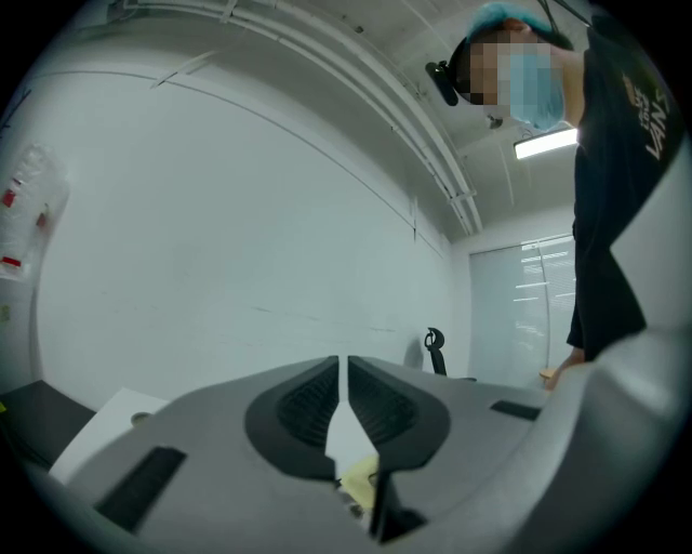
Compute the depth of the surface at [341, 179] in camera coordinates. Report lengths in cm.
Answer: Relative to the camera, the surface at [341, 179] sits at a depth of 106 centimetres.
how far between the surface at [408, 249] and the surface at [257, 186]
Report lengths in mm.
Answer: The estimated distance from the surface at [257, 186] to the surface at [408, 249] is 1325 millimetres.
